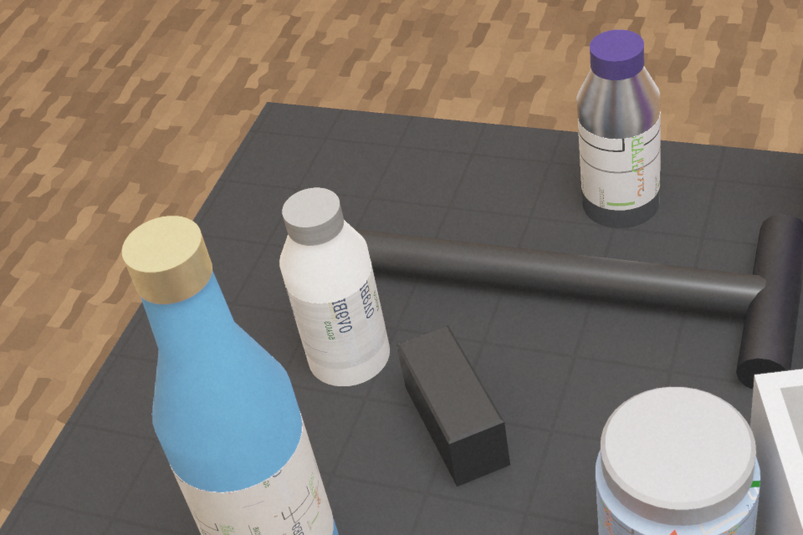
The block seen at <453, 405> has a depth from the camera of 642 millimetres.
The segment joining the bottle seen at <619, 133> and the jar seen at <677, 466> has a length of 270 millimetres.
Comparing the bottle seen at <619, 133> and the jar seen at <677, 466>, the smaller distance from the camera belongs to the jar.
The direct distance between the block seen at <453, 405> and the spot at pixel <312, 366> works out to 108 millimetres.
Measured point to point, the spot at pixel <693, 288> and the spot at pixel <14, 326> are 1497 millimetres apart.
Along the camera's viewing axis, the spot at pixel <312, 366> is 716 millimetres out.
Of the spot at pixel <65, 196> and the spot at pixel <693, 288>, the more remote from the camera is the spot at pixel <65, 196>.
For the spot at pixel <677, 456> versus the spot at pixel <679, 109>, closer to the camera is the spot at pixel <677, 456>.
